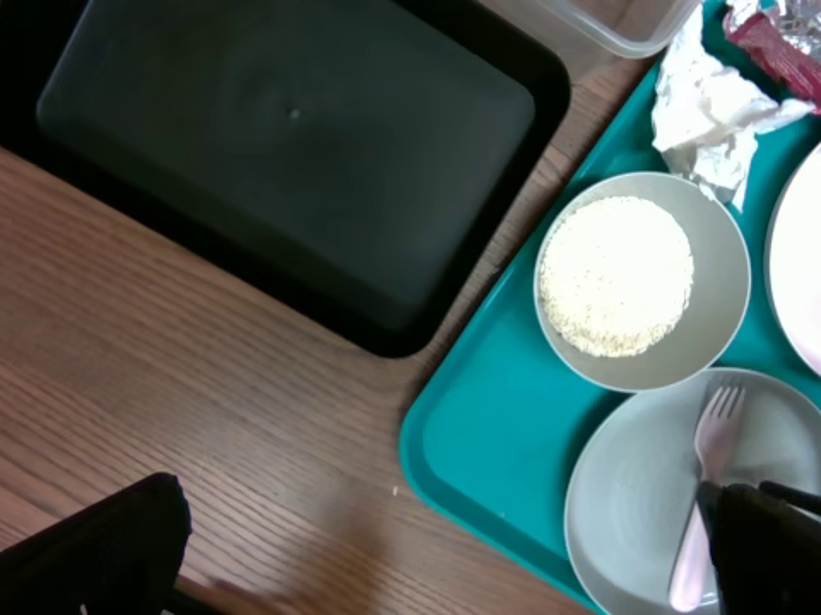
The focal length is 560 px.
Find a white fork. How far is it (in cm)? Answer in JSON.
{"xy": [717, 426], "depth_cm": 35.9}
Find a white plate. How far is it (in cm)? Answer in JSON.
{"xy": [638, 468], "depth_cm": 36.0}
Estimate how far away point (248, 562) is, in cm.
36.0
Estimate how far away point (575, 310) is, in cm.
33.4
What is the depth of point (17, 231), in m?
0.324
